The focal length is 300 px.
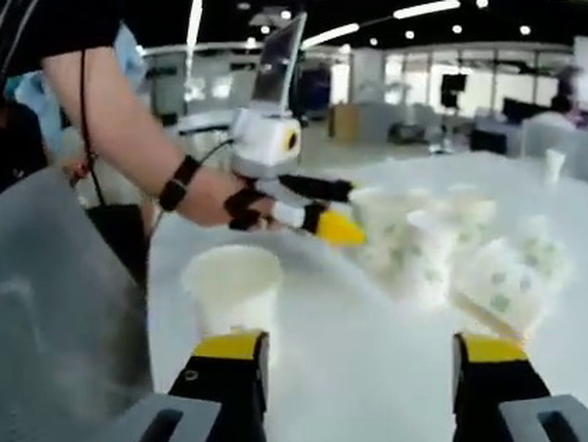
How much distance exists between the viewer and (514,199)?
51.3 cm

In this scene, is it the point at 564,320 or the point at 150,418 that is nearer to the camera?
the point at 150,418

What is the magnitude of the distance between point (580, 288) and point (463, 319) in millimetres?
182

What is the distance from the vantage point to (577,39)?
230.2cm

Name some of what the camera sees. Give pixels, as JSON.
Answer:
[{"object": "lone cup", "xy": [232, 289]}]

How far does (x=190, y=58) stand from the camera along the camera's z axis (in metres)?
5.004

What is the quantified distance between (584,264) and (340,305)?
1.172 ft

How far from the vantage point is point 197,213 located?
1.070 feet

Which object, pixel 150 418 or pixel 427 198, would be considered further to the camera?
pixel 427 198

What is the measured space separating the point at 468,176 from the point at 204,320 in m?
0.750

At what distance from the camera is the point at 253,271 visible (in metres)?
0.210

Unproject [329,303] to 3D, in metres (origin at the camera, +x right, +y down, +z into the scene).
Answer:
(0.032, 0.082, 0.284)

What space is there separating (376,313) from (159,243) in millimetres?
324

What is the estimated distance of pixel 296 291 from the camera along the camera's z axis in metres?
0.308

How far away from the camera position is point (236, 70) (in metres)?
5.219

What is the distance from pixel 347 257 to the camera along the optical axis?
36.3cm

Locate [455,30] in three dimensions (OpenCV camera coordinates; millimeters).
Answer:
(2849, -3624, 4119)

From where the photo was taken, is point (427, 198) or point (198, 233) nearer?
point (427, 198)
